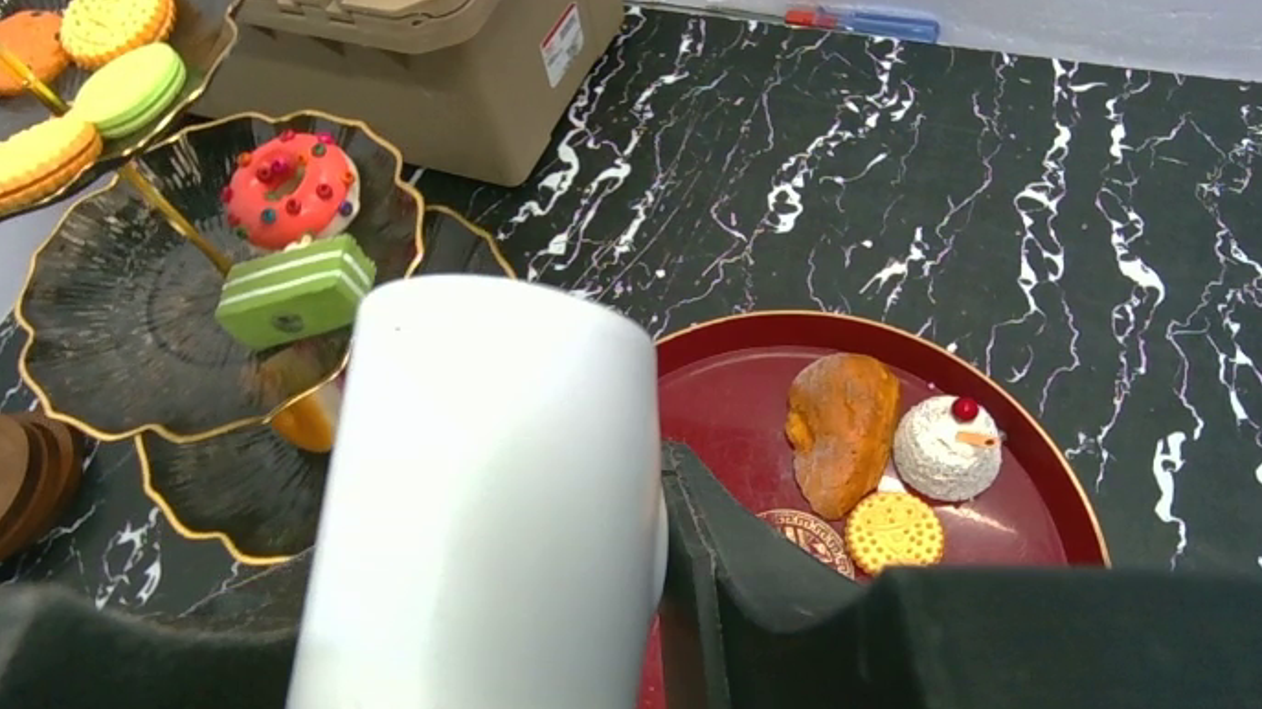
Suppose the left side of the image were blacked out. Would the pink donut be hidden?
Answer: yes
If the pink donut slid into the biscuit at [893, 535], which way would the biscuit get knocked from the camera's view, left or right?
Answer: right
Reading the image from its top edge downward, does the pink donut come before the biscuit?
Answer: yes
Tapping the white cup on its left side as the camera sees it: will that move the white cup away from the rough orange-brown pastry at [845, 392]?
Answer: no
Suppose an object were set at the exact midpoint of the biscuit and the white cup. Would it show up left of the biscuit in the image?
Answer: yes
